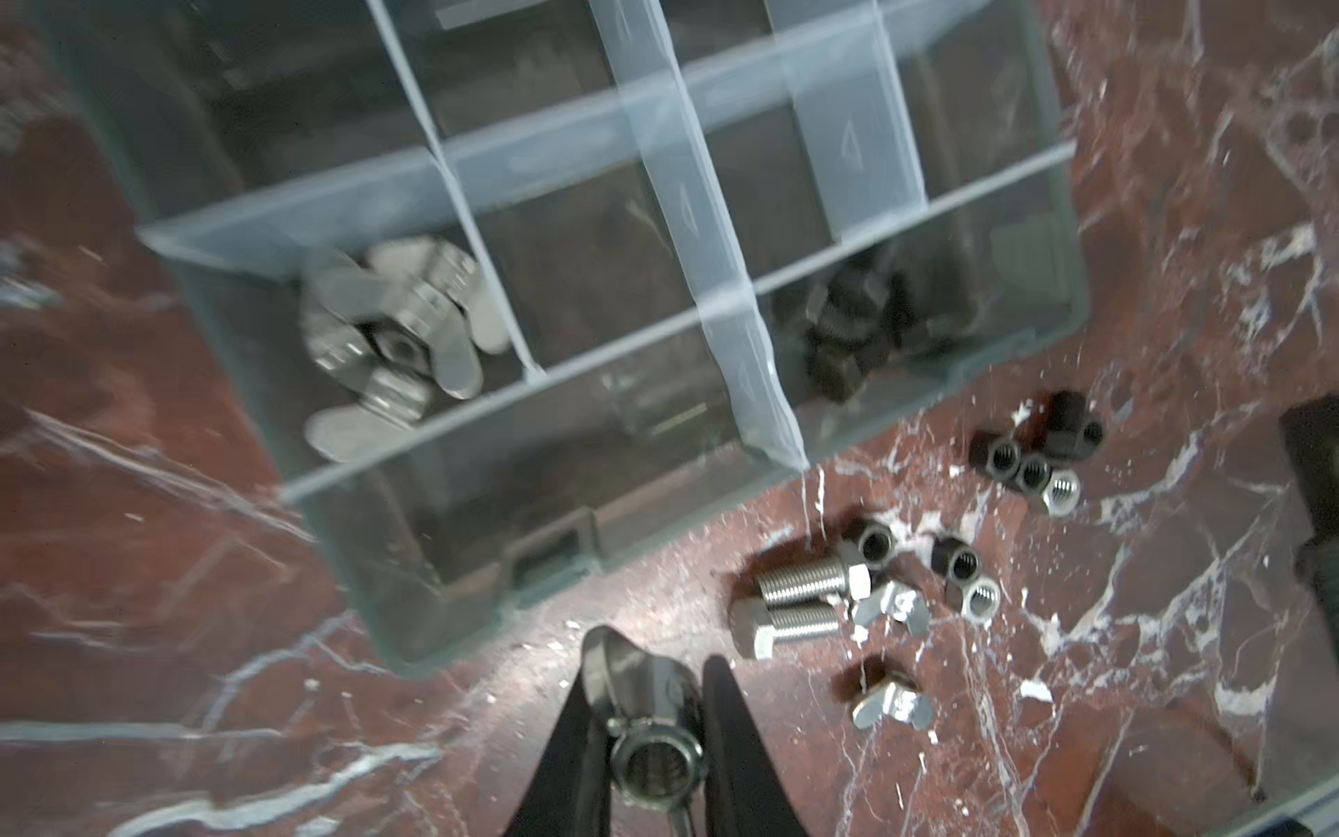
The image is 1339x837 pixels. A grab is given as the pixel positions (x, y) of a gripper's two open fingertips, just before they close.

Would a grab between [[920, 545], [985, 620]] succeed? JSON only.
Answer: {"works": true}

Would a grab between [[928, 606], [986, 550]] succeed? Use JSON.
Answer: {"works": true}

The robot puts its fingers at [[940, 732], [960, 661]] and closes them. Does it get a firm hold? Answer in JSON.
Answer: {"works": false, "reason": "misses"}

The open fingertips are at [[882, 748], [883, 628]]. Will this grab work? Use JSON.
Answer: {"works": true}

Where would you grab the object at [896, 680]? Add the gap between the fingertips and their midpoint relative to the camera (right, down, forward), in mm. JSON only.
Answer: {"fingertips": [[878, 724], [900, 649]], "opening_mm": 39, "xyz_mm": [118, 134, 248]}

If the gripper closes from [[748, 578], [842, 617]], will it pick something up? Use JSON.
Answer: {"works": false, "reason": "blocked"}

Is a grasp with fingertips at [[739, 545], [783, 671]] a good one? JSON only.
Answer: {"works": true}

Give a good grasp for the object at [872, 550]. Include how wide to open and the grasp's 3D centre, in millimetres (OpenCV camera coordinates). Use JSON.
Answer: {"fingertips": [[796, 535], [829, 646]], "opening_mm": 58, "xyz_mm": [71, 80, 229]}

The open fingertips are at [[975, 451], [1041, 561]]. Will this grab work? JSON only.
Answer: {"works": false, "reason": "slips"}

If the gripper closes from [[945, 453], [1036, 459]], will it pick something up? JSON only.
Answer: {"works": false, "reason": "finger_hits_object"}

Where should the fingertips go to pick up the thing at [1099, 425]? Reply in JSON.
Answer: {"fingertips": [[1004, 508], [1081, 379]]}

